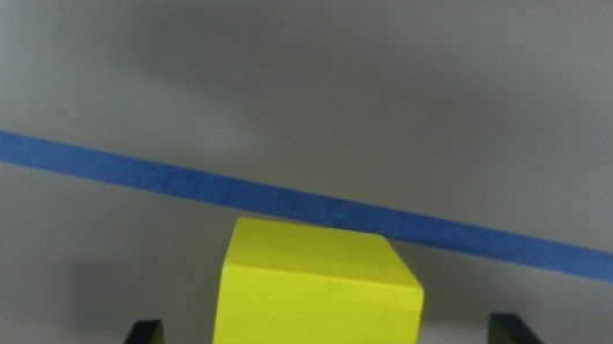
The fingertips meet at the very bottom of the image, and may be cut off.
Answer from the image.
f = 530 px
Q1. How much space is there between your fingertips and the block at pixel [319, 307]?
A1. Roughly 41 millimeters.

